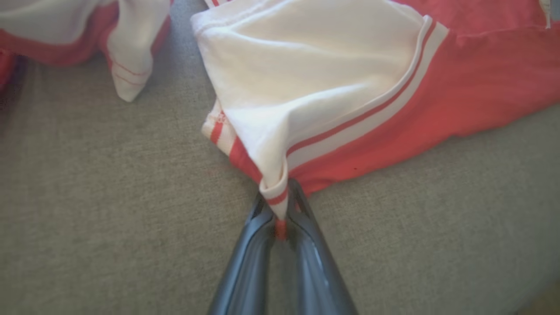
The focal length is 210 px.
**Work out how far pixel 174,194 is from the camera's viewpoint. Measure in metres.**
0.094

**Based on this photo, what's the distance between pixel 64,233 and pixel 380,294 in metres?**
0.141

**Which is farther out, pixel 127,87 or pixel 176,41?**
pixel 176,41

**Where along the depth axis is pixel 106,161, counting from the camera in metres?**
0.093

**What distance is there between pixel 106,161 and pixel 176,41 in metres?**
0.080

**0.06 metres — is pixel 64,233 closer than that to the camera?**
No

**Range to pixel 365,220 in metres?**
0.108

